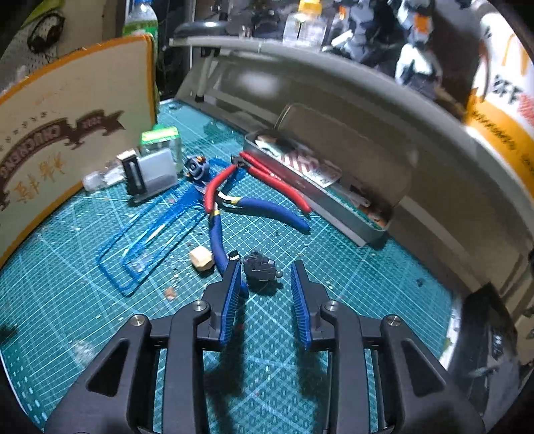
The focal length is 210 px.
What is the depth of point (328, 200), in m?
0.197
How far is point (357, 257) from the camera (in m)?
0.175
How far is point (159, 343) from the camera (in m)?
0.062
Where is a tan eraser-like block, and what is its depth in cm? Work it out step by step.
Pixel: (201, 256)
Edge pixels: (195, 248), (209, 269)
Size in pixels = √((209 − 195)² + (269 − 248)²) = 25 px
Actual size ≈ 1.8 cm
Depth = focal length × actual size / size in pixels = 210 × 1.8 / 25 = 15.1 cm
